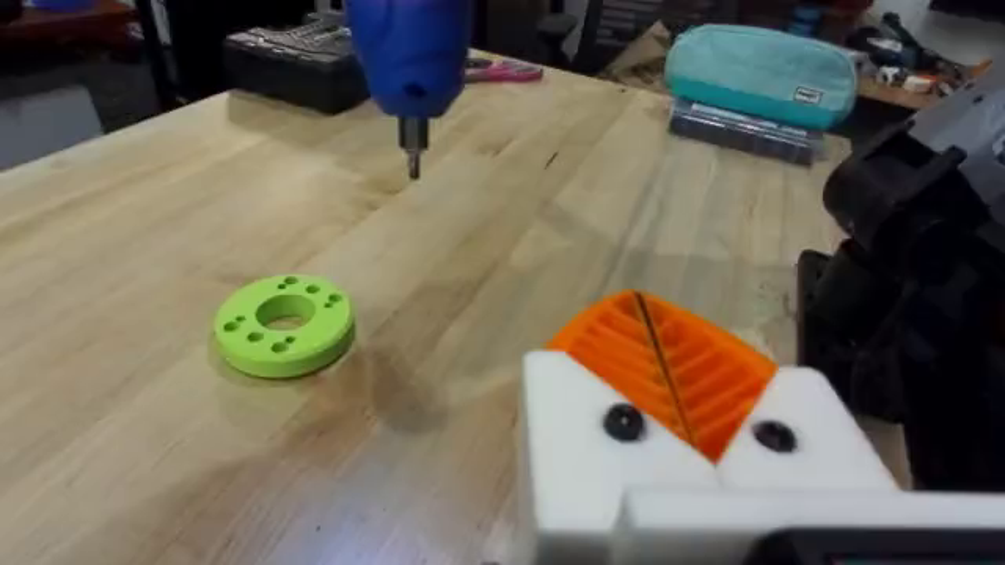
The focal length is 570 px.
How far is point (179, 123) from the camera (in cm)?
64.0
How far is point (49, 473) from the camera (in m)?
0.298
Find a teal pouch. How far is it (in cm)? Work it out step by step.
Location: (765, 72)
Edges: (671, 50), (855, 95)
Size in pixels = sqrt((855 - 671)^2 + (95 - 50)^2) = 189 px
Real size: about 23.2 cm
Distance from the camera = focal length * real size / size in pixels = 570 * 23.2 / 189 = 70.0 cm
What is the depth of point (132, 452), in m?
0.313
